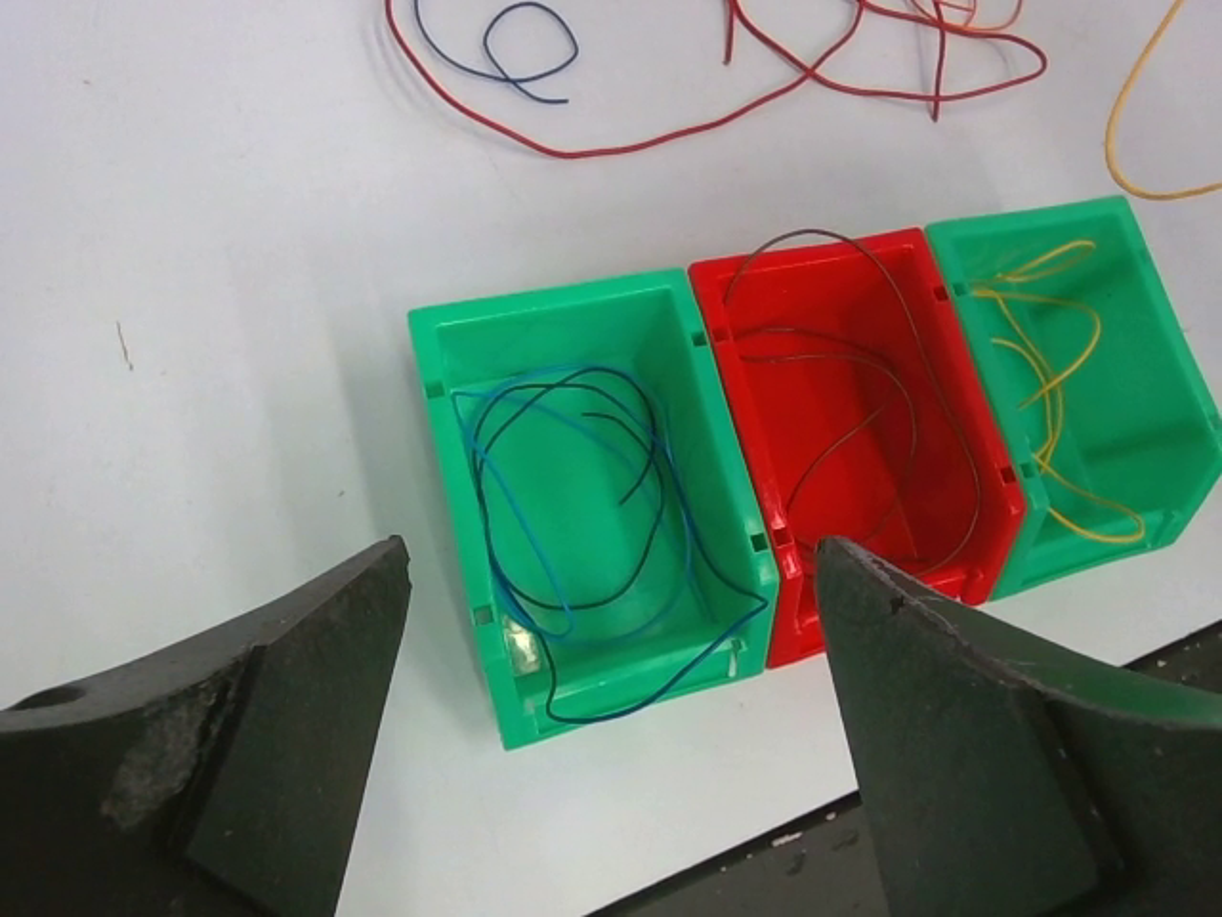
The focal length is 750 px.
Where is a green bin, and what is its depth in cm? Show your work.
Pixel: (1169, 316)
Opposite edges: (1052, 207), (1116, 561)
Size in pixels = sqrt((1116 - 1052)**2 + (561 - 207)**2) = 360 px
True size ~ 18.3 cm
Distance from the camera = focal length * true size / size in pixels = 750 * 18.3 / 360 = 38.1 cm
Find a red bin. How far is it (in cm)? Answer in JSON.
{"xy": [720, 289], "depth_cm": 32.8}
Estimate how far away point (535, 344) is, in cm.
33.6
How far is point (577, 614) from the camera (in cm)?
35.6
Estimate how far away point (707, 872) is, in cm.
34.7
